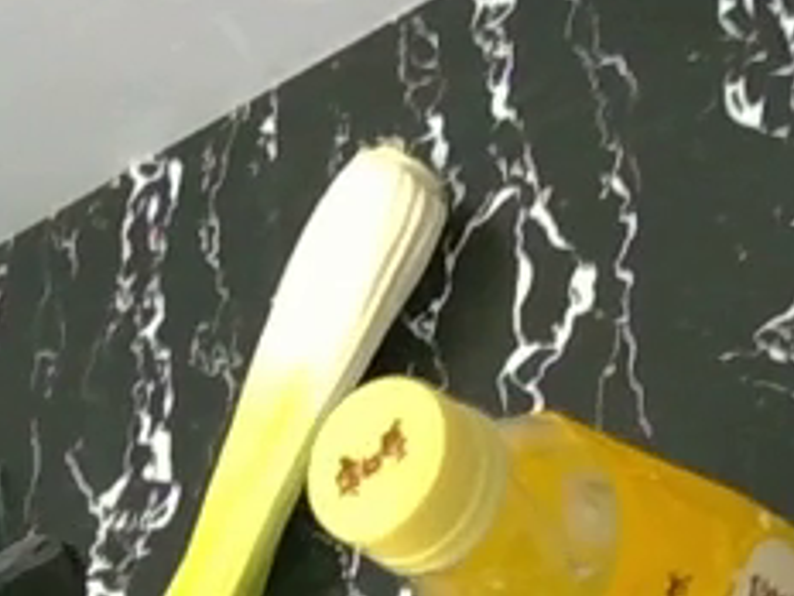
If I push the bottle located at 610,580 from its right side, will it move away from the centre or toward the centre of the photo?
toward the centre
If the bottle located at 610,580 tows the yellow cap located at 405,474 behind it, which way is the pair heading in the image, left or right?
right
